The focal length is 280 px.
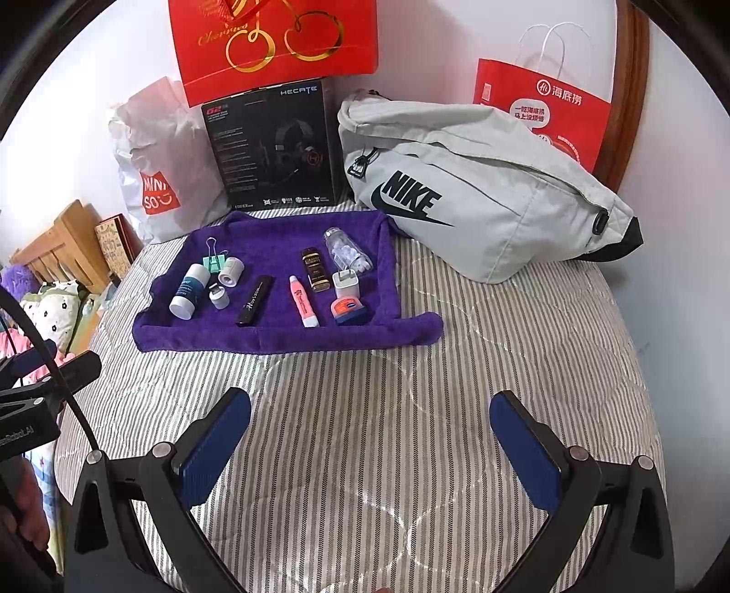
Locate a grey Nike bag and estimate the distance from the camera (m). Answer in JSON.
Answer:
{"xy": [479, 191], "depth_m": 0.276}

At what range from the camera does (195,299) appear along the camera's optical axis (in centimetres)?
32.3

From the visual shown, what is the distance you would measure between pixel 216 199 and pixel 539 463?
578 mm

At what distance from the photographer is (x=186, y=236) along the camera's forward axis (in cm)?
46.0

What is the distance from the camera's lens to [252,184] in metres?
0.43

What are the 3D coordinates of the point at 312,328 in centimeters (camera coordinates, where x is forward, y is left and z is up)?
(27.4, 5.8, -1.8)

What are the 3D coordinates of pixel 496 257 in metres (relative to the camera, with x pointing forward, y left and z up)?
(0.303, -0.148, 0.063)

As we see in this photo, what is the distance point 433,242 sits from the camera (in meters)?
0.36

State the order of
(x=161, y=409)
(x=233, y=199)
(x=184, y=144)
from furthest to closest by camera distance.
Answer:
(x=233, y=199)
(x=184, y=144)
(x=161, y=409)

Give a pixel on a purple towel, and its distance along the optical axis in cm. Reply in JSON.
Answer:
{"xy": [283, 339], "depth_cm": 27.7}

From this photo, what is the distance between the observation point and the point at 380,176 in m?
0.37

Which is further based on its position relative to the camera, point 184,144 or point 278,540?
point 184,144

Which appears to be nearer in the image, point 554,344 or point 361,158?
point 554,344

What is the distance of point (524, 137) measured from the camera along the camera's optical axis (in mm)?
235

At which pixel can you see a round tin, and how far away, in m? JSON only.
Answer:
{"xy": [349, 310], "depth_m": 0.300}

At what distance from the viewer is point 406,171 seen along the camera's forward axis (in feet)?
1.10

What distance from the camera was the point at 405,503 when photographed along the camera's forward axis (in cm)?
19.9

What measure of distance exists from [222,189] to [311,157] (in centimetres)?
19.7

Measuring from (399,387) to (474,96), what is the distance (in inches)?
18.73

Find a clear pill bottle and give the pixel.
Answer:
(346, 251)

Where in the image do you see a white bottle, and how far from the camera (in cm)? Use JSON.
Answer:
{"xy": [188, 290], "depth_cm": 31.6}

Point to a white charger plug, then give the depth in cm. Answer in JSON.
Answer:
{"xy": [346, 283], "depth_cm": 31.5}

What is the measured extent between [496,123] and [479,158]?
5.9 cm
